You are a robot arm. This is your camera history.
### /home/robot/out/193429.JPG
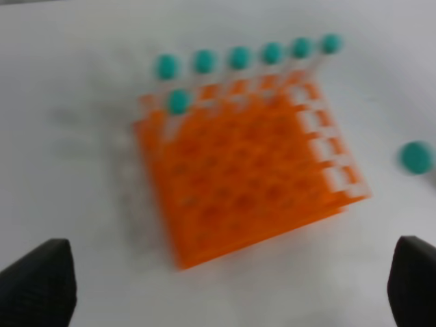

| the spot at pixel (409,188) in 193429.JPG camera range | 48.4cm |
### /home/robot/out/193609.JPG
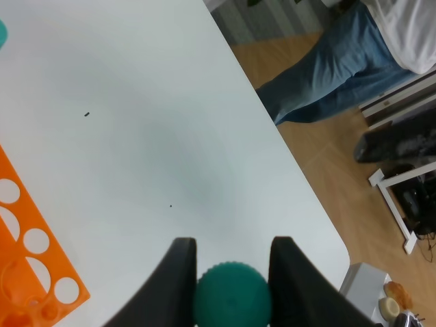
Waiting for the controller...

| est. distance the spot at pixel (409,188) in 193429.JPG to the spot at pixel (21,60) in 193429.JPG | 44.1cm |
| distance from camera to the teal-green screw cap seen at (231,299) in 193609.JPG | 9.2cm |
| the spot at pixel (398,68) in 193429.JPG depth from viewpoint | 58.2cm |
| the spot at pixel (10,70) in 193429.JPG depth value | 40.7cm |
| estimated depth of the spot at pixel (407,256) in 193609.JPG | 292.2cm |
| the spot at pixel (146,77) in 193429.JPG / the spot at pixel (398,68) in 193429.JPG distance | 35.5cm |
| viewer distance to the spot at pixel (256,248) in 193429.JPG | 39.3cm |
